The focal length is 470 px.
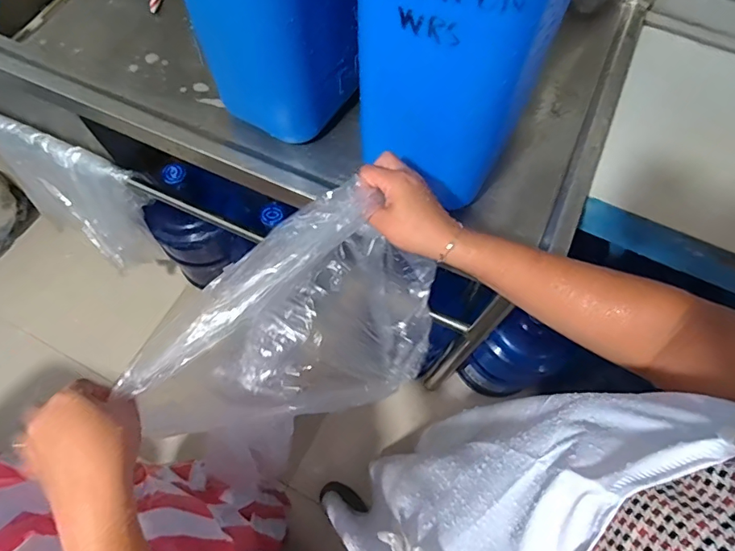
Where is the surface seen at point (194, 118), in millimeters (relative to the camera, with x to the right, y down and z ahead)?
(-257, -233, 693)

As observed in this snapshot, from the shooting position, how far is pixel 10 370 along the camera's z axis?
4.883 ft

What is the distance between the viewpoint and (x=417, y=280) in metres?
0.57

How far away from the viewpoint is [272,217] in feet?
3.49

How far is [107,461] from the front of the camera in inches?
12.88

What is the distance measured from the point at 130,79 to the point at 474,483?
0.75 meters

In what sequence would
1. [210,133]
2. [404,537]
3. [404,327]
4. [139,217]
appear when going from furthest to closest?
[139,217] → [210,133] → [404,327] → [404,537]

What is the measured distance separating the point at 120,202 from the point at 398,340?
796 millimetres

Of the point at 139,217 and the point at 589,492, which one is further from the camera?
the point at 139,217

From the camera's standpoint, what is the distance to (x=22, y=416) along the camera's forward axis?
1.49 m

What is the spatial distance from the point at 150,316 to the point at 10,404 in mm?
499

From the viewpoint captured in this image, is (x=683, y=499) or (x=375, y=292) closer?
(x=683, y=499)

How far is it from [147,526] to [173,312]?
40.61 inches

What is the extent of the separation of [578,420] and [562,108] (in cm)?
56.3

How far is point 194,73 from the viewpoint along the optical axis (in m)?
0.73

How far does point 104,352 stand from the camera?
1.47m

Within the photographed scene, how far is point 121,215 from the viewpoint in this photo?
3.645ft

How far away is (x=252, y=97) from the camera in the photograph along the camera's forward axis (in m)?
0.61

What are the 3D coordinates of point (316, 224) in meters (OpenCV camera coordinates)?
(-0.049, -0.049, 0.447)

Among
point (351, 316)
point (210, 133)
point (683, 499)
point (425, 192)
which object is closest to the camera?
point (683, 499)

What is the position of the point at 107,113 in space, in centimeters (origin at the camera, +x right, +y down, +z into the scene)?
(-39.1, -24.3, 70.3)

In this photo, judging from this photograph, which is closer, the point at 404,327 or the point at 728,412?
the point at 728,412

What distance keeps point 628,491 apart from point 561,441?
7.6cm
